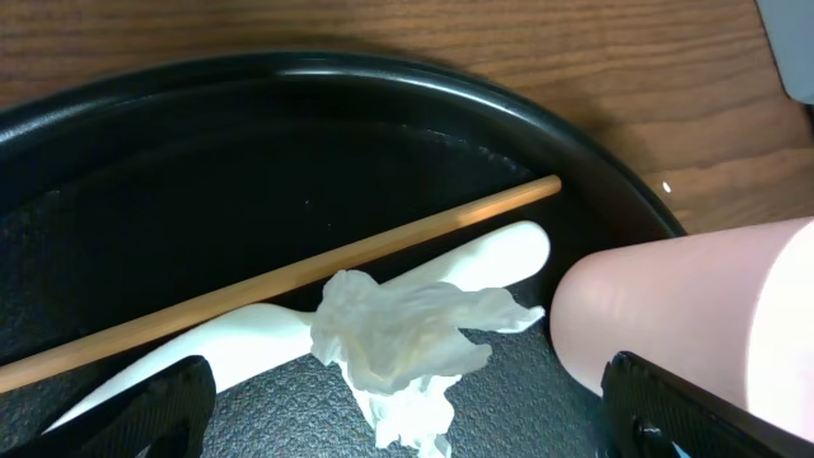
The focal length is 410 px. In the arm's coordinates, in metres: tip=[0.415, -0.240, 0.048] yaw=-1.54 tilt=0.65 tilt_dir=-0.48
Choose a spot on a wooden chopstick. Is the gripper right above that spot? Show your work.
Wooden chopstick: pixel (148, 328)
Spot straight below the gripper: (387, 363)
Offset right in the picture ≈ -0.062 m
Offset up in the picture ≈ 0.007 m
Picture right, in the arm's axes = (cos(yaw), sin(yaw)) = (cos(-1.54), sin(-1.54)) = (0.031, -1.000)
Picture up, in the arm's axes = (-sin(yaw), cos(yaw)) = (1.000, 0.031)
Move = offset right × picture right + offset up × picture up = -0.062 × (0.031, -1.000) + 0.007 × (1.000, 0.031) = (0.005, 0.062) m
New position = tip + move = (0.415, -0.240) + (0.005, 0.062) = (0.420, -0.178) m
Length of the move = √(0.005² + 0.062²) = 0.062 m
Lined up (within 0.02 m)? 0.062 ≥ 0.02, so no
